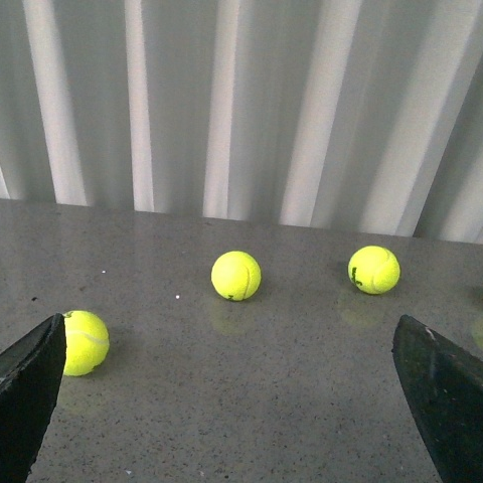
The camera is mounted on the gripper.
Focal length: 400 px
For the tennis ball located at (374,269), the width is 6.8 cm.
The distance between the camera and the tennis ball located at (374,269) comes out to 55.2 cm.
